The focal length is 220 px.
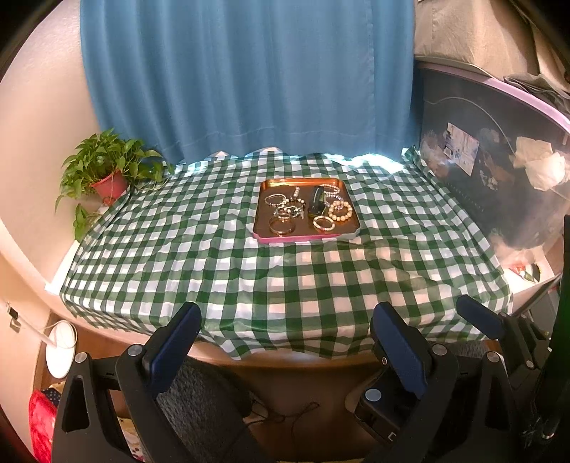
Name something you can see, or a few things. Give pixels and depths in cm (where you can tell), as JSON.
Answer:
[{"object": "potted plant", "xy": [107, 171], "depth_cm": 57.8}, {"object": "dark bangle", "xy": [316, 200]}, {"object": "blue curtain", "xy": [249, 78], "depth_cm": 59.5}, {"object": "dark storage bin", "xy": [499, 178]}, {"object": "green-and-white checked cloth", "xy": [285, 270], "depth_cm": 44.4}, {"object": "copper-coloured tray", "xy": [262, 210], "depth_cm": 58.3}]

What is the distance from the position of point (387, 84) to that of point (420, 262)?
1.943 feet

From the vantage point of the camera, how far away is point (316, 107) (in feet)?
2.07

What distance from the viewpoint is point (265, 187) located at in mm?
658

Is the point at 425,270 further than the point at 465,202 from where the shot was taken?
No

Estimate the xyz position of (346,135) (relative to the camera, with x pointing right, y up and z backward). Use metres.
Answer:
(0.213, 0.369, -0.686)

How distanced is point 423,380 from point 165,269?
0.52m

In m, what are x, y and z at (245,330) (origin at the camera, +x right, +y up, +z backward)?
(-0.071, -0.156, -0.359)

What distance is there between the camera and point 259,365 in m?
0.69

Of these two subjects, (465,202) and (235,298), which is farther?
(465,202)

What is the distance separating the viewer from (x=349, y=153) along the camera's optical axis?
736mm

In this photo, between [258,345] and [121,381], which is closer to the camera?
[121,381]

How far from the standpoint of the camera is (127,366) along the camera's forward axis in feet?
0.21

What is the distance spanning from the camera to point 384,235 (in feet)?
1.63

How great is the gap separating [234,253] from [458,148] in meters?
0.69

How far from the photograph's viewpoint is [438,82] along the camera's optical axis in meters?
0.43

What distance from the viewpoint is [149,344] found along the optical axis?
3.22 inches

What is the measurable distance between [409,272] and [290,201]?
14.25 inches
